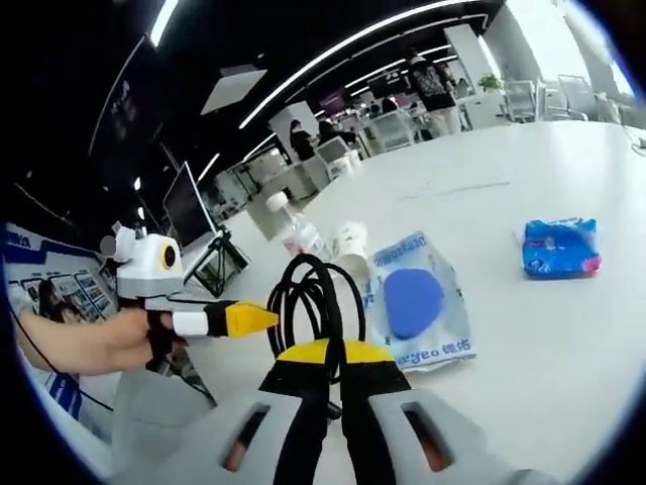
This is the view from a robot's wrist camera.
How far away from the viewer does the spot at (237, 361) sit? [m]
=> 0.31 meters
Compared with the spot at (204, 171), is the spot at (369, 141) farther from the camera?
=> Nope
Depth reading at the spot at (191, 305)? [m]
=> 0.16 meters
I'd like the distance from the camera to the spot at (352, 360). [m]
=> 0.08 meters
In three-dimensional space, how far apart are the spot at (352, 360) and the spot at (306, 75)? [m]
=> 6.00 meters
What's the depth to the spot at (474, 115)? [m]
=> 1.96 meters
